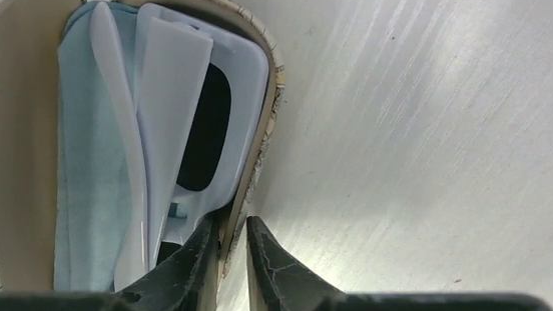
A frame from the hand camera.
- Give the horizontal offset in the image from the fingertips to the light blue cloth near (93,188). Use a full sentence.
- For the fingers to line up with the light blue cloth, the hand should shift 43 mm to the left.
